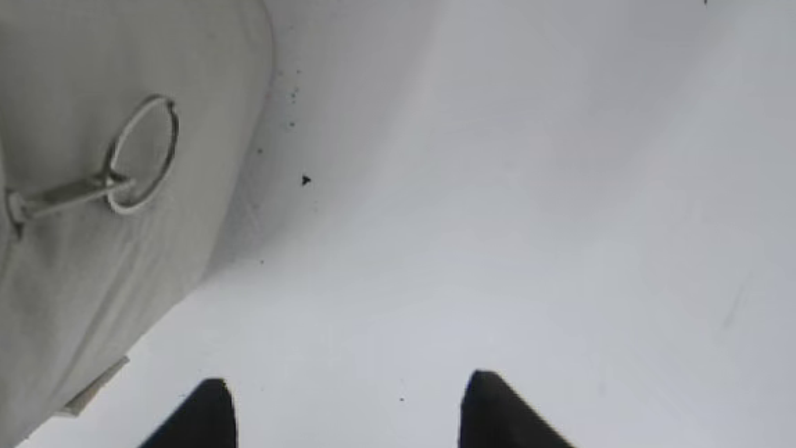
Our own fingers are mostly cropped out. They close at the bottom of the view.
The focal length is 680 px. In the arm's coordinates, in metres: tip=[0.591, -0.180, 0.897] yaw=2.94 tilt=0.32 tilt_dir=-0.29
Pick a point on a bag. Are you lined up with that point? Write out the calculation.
Bag: pixel (110, 97)
Where the gripper would land: (448, 243)
Gap right in the picture ≈ -0.067 m
Gap up in the picture ≈ 0.051 m
Picture right, in the arm's axes = (cos(yaw), sin(yaw)) = (cos(2.94), sin(2.94)) = (-0.980, 0.200)
Picture up, in the arm's axes = (-sin(yaw), cos(yaw)) = (-0.200, -0.980)
Move = gap right * picture right + gap up * picture up = -0.067 * (-0.980, 0.200) + 0.051 * (-0.200, -0.980) = (0.055, -0.063) m
New position = tip + move = (0.591, -0.180) + (0.055, -0.063) = (0.646, -0.243) m
Distance to move = sqrt(0.055^2 + (-0.063)^2) = 0.084 m
Lined up (within 0.02 m)? 0.084 >= 0.02, so no
